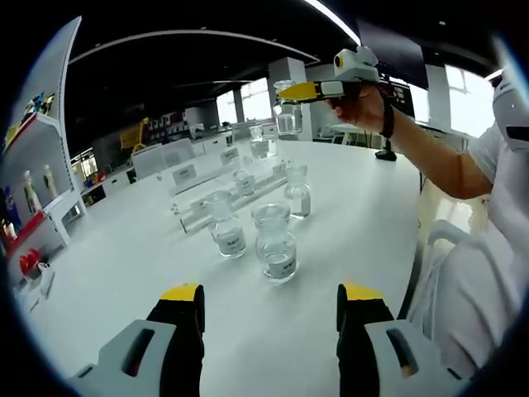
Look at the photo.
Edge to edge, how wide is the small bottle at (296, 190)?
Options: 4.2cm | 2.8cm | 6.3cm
4.2cm
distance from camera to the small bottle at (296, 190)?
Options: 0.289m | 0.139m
0.289m
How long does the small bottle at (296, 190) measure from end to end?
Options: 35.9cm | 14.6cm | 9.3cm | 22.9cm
9.3cm
